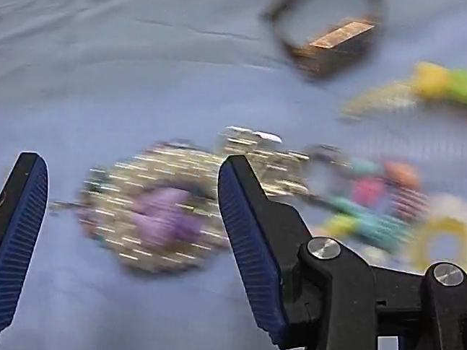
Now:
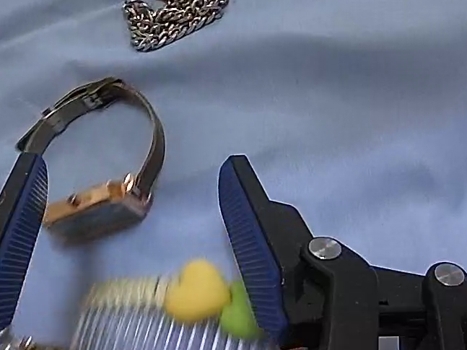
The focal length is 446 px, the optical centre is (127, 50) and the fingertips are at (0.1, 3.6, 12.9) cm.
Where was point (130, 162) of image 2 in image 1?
[357, 19]
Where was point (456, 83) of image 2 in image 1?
out of view
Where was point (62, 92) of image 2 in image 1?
out of view
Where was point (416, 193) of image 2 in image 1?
out of view
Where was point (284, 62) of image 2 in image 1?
out of view
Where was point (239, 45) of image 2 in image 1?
out of view
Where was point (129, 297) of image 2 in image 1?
[384, 97]
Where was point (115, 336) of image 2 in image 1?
[375, 127]
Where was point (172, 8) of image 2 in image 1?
out of view
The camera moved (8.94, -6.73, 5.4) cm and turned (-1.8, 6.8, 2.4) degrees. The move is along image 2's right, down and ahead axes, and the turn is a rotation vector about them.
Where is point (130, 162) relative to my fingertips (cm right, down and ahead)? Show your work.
Same point in image 1: (357, 19)
Lens distortion: too large to triangulate
Estimated depth ≈ 16.1 cm
Right of the camera = (x − centre x) × depth ÷ focal length = (130 − 127) × 16.1 ÷ 446 = 0.1 cm
Down from the camera = (y − centre y) × depth ÷ focal length = (162 − 50) × 16.1 ÷ 446 = 4.0 cm
From the fingertips = (right, down, depth) − fingertips = (0.1, 4.0, 16.1) − (0.1, 3.6, 12.9) = (0.0, 0.4, 3.2) cm
Between the fingers? no
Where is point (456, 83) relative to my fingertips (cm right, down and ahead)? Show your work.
Same point in image 1: out of view, so can't triangulate
Estimated depth ≈ 11.8 cm
Right of the camera ≈ 10.9 cm
Down from the camera ≈ 1.1 cm
From the fingertips = (right, down, depth) − fingertips = (10.9, 1.1, 11.8) − (0.1, 3.6, 12.9) = (10.8, -2.5, -1.1) cm
Between the fingers? no
